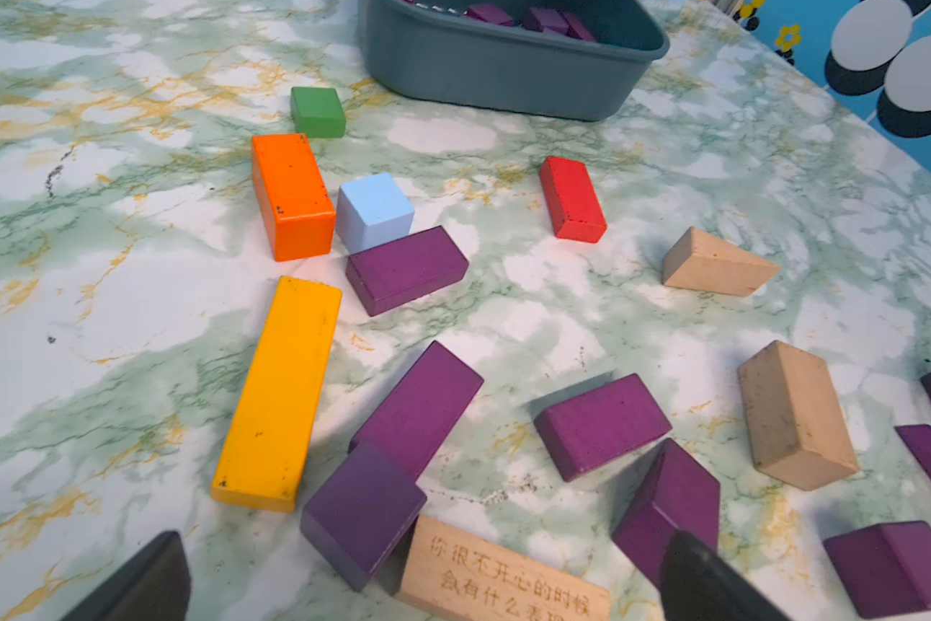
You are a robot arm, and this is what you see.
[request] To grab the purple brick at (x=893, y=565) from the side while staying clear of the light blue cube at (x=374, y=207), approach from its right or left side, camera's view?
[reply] Right
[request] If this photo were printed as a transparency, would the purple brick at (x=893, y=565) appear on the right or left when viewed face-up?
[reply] Right
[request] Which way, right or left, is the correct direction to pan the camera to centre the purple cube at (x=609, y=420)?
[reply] Right
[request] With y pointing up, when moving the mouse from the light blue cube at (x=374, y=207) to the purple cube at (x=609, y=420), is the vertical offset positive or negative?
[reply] Negative
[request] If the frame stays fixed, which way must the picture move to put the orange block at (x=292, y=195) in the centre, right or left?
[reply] Right
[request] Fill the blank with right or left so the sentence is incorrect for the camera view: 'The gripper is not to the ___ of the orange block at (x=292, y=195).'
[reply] Right
